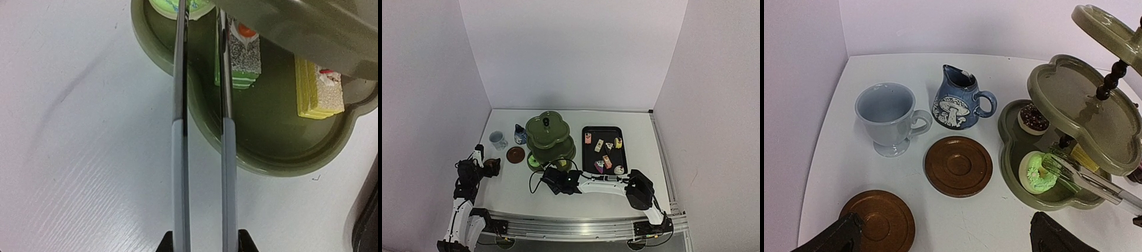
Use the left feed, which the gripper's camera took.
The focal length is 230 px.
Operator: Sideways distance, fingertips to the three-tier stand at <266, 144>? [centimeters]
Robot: right by 4.7cm
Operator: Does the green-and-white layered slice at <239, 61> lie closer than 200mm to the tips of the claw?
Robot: yes
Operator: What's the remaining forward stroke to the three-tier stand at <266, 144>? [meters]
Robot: about 0.091m
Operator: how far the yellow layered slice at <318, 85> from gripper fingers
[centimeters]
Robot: about 13.3cm
